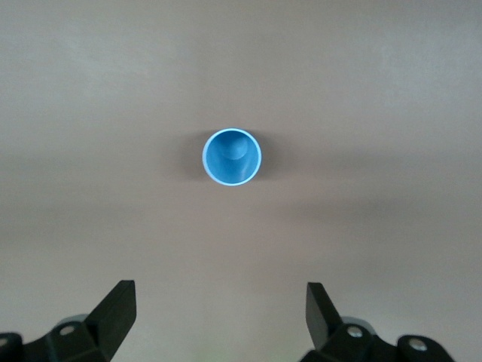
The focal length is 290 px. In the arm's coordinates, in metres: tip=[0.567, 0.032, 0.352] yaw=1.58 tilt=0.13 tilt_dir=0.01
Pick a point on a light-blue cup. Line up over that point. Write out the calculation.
Light-blue cup: pixel (231, 152)
Going straight down, the gripper lands at: (233, 177)
Gap right in the image ≈ -0.004 m
Gap up in the image ≈ 0.024 m
Image right, in the arm's axes = (cos(yaw), sin(yaw)) = (cos(1.58), sin(1.58)) = (-0.009, 1.000)
Image up, in the arm's axes = (-sin(yaw), cos(yaw)) = (-1.000, -0.009)
Move = gap right * image right + gap up * image up = -0.004 * (-0.009, 1.000) + 0.024 * (-1.000, -0.009) = (-0.024, -0.004) m
Goal = tip + move = (0.567, 0.032) + (-0.024, -0.004) = (0.543, 0.028) m
Distance to move = sqrt((-0.024)^2 + (-0.004)^2) = 0.024 m
Lined up before moving (within 0.02 m)? 0.024 >= 0.02, so no
